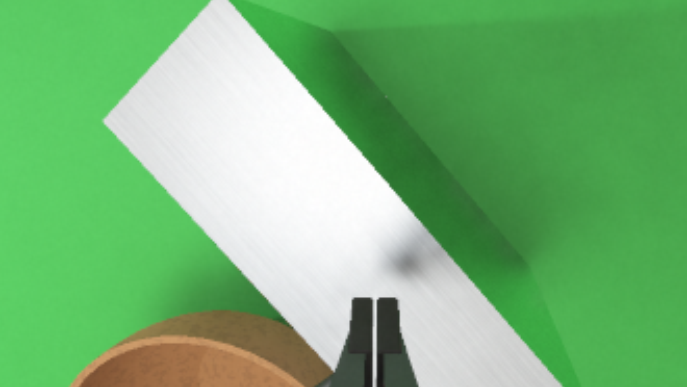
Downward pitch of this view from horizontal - 71 deg
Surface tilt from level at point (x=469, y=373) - 0 deg
